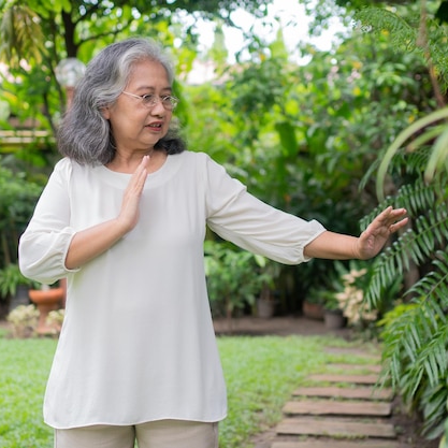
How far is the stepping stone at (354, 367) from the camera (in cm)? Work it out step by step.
Edge pixels: (326, 366), (381, 369)
True span ≈ 38.8 cm
Span in the image = √((381 − 326)² + (369 − 366)²) = 55 px
Focal length ≈ 810 px
Depth = focal length × true span / span in the image = 810 × 38.8 / 55 = 571.4 cm
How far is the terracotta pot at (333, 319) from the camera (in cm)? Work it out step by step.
Edge pixels: (323, 319), (345, 319)
True span ≈ 20.5 cm
Span in the image = 345 − 323 = 22 px
Depth = focal length × true span / span in the image = 810 × 20.5 / 22 = 754.8 cm
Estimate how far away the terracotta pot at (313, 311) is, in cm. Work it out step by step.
Edge pixels: (302, 310), (324, 310)
True span ≈ 22.0 cm
Span in the image = 324 − 302 = 22 px
Depth = focal length × true span / span in the image = 810 × 22.0 / 22 = 810.0 cm
